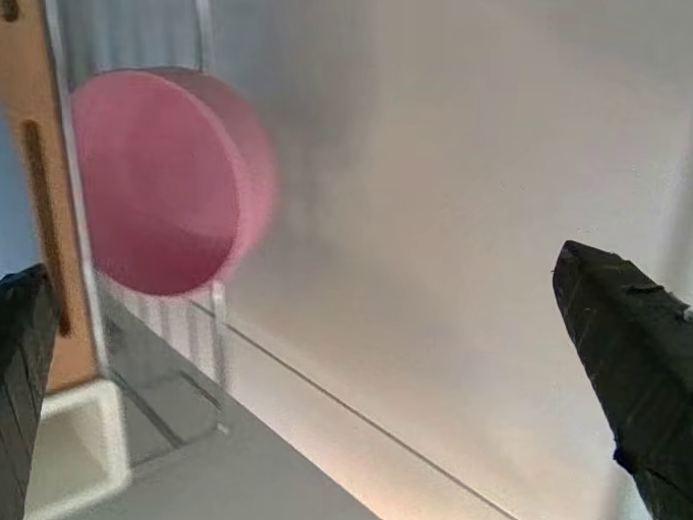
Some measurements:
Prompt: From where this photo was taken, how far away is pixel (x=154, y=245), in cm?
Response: 35.1 centimetres

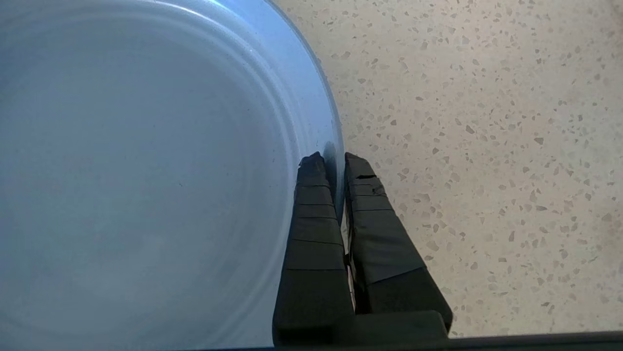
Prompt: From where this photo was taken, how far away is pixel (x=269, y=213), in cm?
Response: 15.2 centimetres

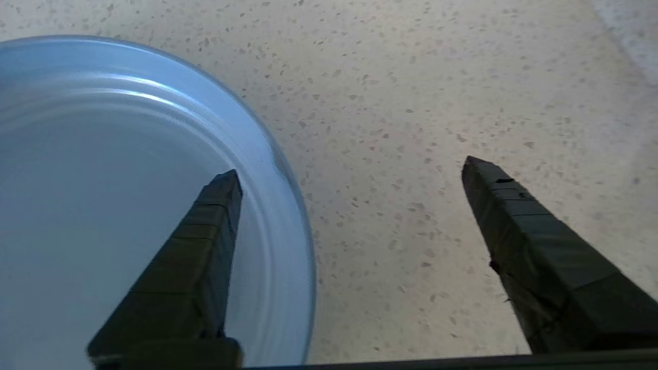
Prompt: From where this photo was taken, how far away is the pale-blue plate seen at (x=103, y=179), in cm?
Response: 14.7 centimetres

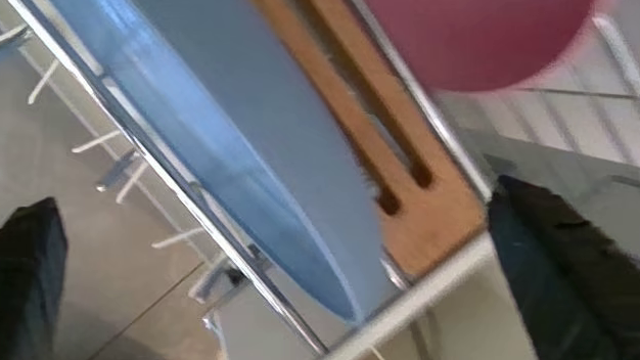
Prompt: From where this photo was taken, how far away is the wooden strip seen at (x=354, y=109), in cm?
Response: 27.1 centimetres

